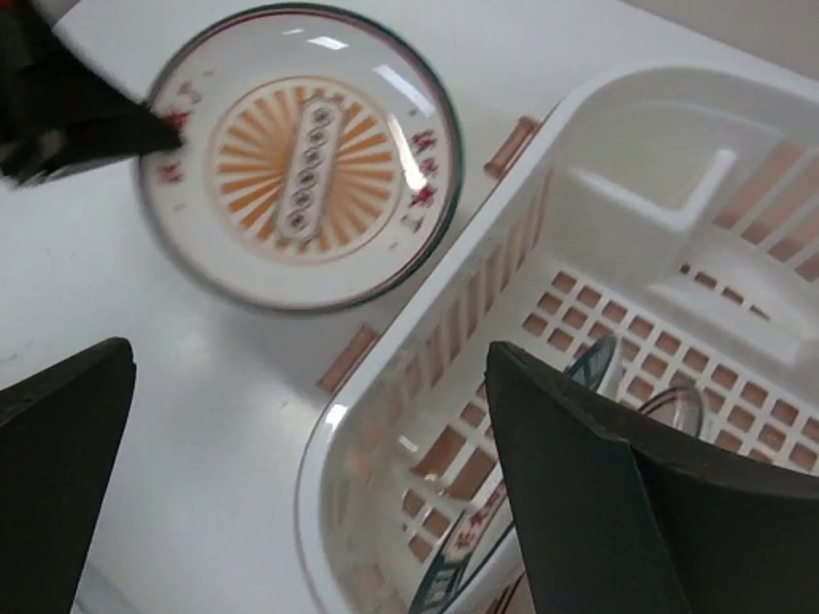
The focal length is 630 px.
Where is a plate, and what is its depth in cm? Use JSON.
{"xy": [305, 197], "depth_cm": 39.8}
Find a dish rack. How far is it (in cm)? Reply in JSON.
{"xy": [657, 218], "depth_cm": 40.7}
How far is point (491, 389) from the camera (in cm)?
14.5
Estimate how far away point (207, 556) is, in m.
0.46
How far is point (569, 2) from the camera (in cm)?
62.2
